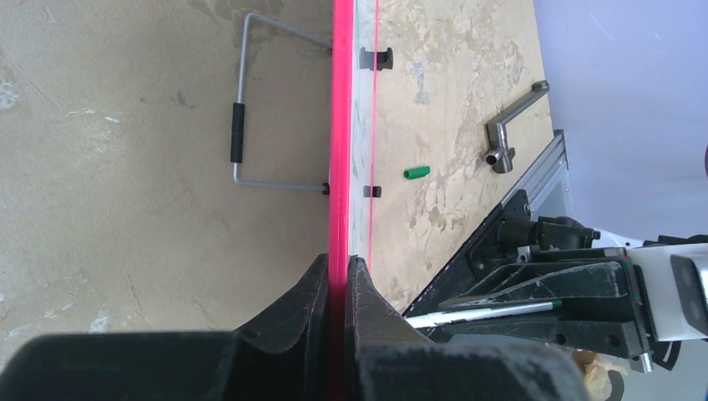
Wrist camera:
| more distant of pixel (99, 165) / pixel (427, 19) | pixel (427, 19) |
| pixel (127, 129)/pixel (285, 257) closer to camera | pixel (127, 129) |
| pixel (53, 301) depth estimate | 257 mm |
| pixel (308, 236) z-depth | 390 mm |
